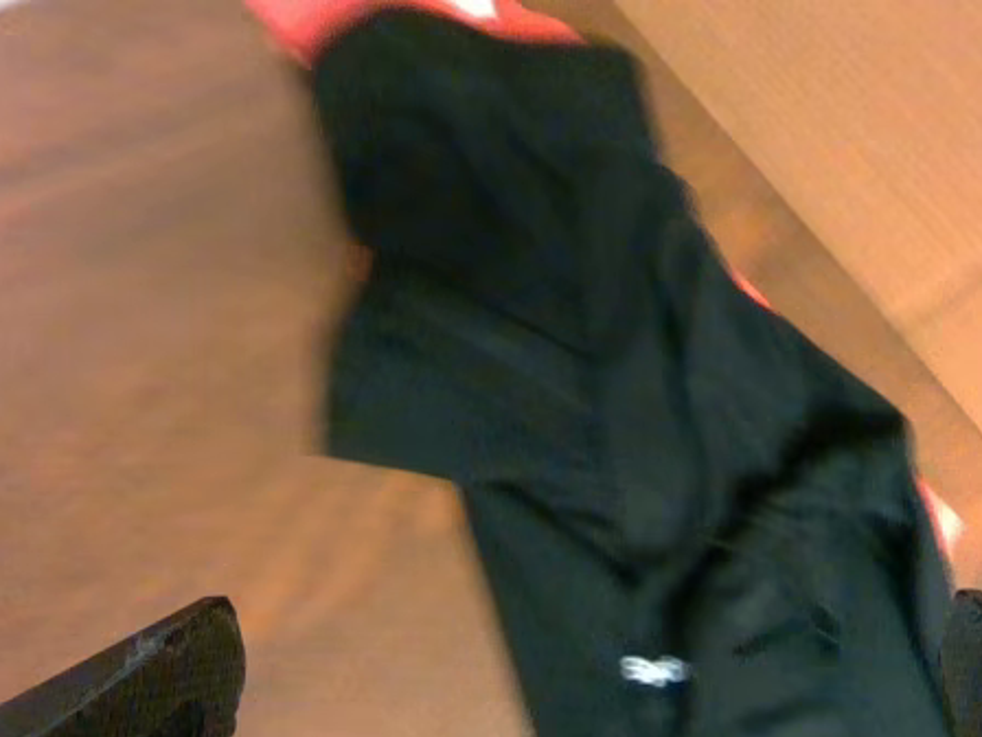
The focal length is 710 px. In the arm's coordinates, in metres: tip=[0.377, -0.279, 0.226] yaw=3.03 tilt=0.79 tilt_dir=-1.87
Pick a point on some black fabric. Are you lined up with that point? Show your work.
Black fabric: pixel (671, 457)
Spot straight below the gripper: (488, 647)
Error right in the image ≈ 0.079 m
Error up in the image ≈ 0.084 m
Image right, in the arm's axes = (cos(yaw), sin(yaw)) = (cos(3.03), sin(3.03)) = (-0.994, 0.111)
Image up, in the arm's axes = (-sin(yaw), cos(yaw)) = (-0.111, -0.994)
Move = error right × image right + error up × image up = 0.079 × (-0.994, 0.111) + 0.084 × (-0.111, -0.994) = (-0.088, -0.075) m
Target = tip + move = (0.377, -0.279) + (-0.088, -0.075) = (0.289, -0.354) m
Distance to move = √((-0.088)² + (-0.075)²) = 0.116 m
Lined up (within 0.02 m)? 0.116 ≥ 0.02, so no
